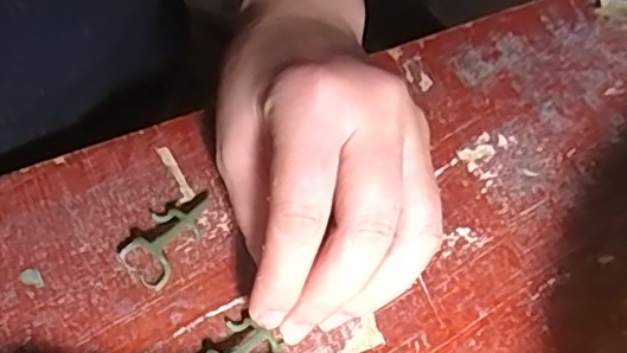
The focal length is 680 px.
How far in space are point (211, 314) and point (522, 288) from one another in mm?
123

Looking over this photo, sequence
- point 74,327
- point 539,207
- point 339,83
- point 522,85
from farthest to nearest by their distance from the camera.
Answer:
point 522,85
point 539,207
point 74,327
point 339,83

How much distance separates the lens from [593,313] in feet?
0.902

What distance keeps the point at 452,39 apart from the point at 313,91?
5.59 inches

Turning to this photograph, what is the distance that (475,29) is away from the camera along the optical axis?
0.343m

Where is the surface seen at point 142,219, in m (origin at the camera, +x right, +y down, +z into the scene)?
(-0.069, 0.018, 0.273)

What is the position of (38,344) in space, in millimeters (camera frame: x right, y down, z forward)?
(-101, 62, 242)

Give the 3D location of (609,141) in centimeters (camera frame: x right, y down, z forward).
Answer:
(13.2, -1.5, 31.7)

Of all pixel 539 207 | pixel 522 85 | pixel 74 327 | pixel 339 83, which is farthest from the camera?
pixel 522 85

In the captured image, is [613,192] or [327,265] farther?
[613,192]

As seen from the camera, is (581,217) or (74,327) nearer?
(74,327)

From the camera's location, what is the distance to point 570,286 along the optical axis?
0.280 metres

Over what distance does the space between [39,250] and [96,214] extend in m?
0.026

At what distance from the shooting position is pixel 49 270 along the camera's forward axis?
0.257 metres

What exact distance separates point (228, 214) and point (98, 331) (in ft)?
0.224

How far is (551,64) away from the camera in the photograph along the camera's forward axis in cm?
33.6

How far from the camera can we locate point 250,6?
282 mm

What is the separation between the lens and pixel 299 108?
0.219 meters

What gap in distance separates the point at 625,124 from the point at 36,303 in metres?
0.266

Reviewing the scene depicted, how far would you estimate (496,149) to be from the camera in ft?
1.012

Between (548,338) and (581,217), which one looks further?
(581,217)

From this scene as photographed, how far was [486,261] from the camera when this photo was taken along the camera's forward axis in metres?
0.281

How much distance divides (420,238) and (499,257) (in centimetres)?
6.3
